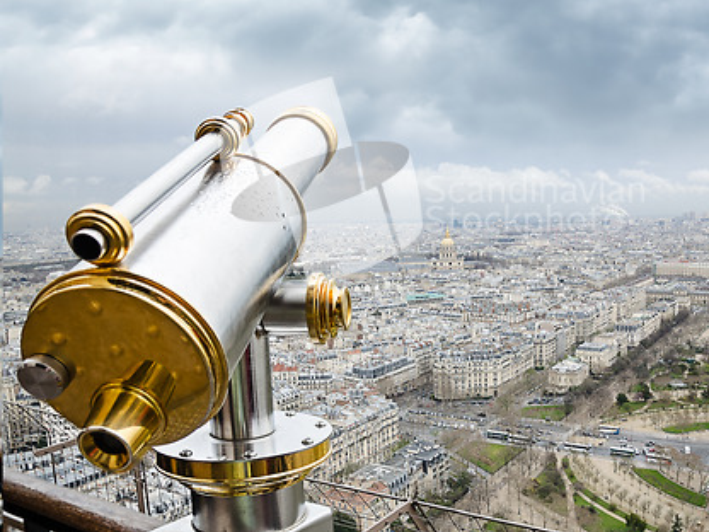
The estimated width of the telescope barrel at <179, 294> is 25.2 cm.
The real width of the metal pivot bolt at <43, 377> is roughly 4.9 cm.
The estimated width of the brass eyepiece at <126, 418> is 7.3 cm.
